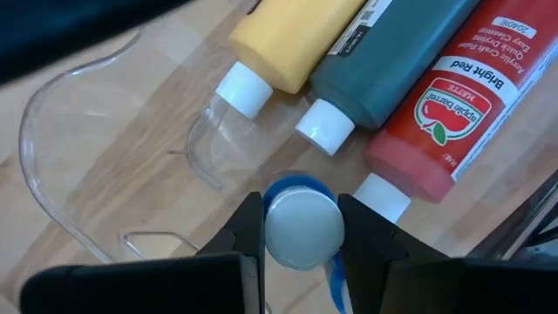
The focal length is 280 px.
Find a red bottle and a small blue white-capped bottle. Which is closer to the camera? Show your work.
Red bottle: at (453, 110), depth ≈ 13.8 cm
Small blue white-capped bottle: at (300, 228), depth ≈ 9.1 cm
Depths: 9.1 < 13.8
Closer: small blue white-capped bottle
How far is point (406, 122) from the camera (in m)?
0.146
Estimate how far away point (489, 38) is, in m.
0.139
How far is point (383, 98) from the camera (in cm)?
14.4
